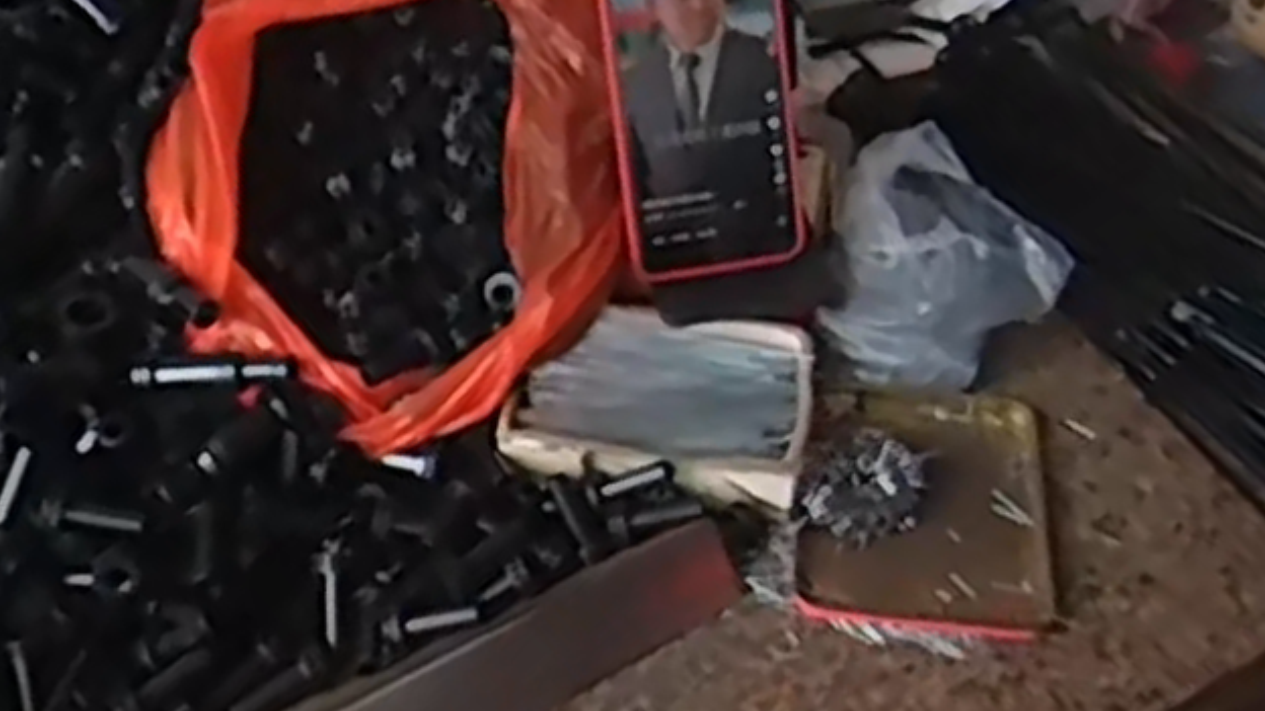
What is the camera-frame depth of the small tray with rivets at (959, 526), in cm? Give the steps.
Edge pixels: (797, 541), (1053, 541)
Actual span across the view ~ 10.7 cm
Apparent span = 1053 - 797 = 256 px
Focal length ~ 1420 px
Distance from the camera = focal length * actual span / apparent span = 1420 * 10.7 / 256 = 59.4 cm
